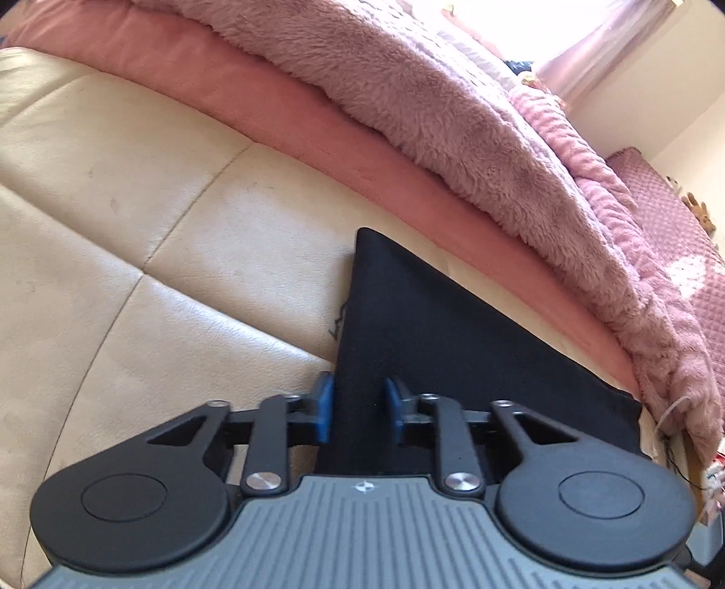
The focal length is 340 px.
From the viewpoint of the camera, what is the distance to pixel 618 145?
1759 millimetres

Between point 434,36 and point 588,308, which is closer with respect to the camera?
point 588,308

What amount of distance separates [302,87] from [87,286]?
26.0 centimetres

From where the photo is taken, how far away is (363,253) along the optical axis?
8.09 inches

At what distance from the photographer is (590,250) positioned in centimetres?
38.9

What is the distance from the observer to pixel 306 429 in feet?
0.31

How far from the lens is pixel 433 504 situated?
0.177ft

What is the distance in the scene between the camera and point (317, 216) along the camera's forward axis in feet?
0.77

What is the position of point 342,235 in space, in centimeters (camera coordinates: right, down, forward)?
(-1.5, -4.9, 23.7)

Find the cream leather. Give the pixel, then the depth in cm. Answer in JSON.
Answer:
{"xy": [136, 227], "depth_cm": 15.1}

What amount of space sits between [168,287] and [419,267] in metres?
0.16

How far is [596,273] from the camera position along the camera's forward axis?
1.304ft

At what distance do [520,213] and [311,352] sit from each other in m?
0.29

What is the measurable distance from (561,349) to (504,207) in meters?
0.18

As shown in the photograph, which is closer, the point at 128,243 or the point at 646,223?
the point at 128,243

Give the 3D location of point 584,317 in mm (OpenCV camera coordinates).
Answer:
(342, 19, 438)

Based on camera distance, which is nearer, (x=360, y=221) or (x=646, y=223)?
(x=360, y=221)

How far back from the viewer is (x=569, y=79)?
1483 mm

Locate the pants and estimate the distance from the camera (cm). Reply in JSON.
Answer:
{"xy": [453, 345], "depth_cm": 21.2}
